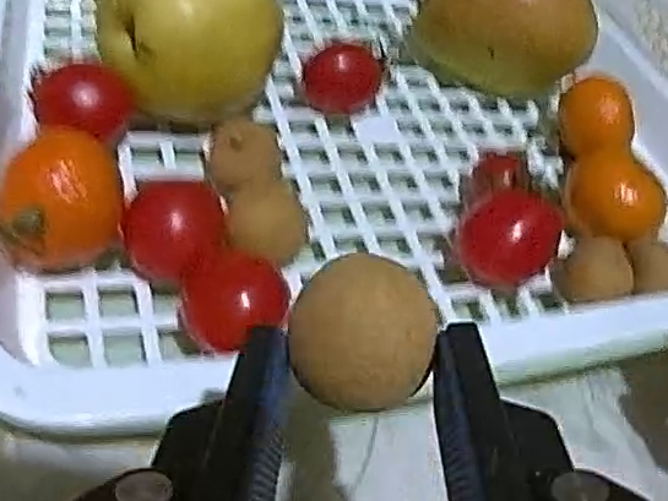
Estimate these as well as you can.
From the camera's view, which of the two is not the rightmost: the yellow apple or the small round brown fruit seen at (364, 333)?
The yellow apple.

Suppose a robot must pull the pear, not push it, so it lines up with the image centre. Which side of the pear should the gripper hold, left or right?
Left.

Does nudging the small round brown fruit seen at (364, 333) on its right side, as the camera sees it, move it farther or closer, relative to the yellow apple?
Closer.

Which would you need a bigger bag to carry, the pear or the small round brown fruit seen at (364, 333)?
The pear.

After mirroring the image left-to-right, which would appear higher, the small round brown fruit seen at (364, 333) or the pear?
The pear.

If a gripper carried one of them right in front of its camera, which would leave less of the scene visible, the yellow apple or the small round brown fruit seen at (364, 333)?
The yellow apple.

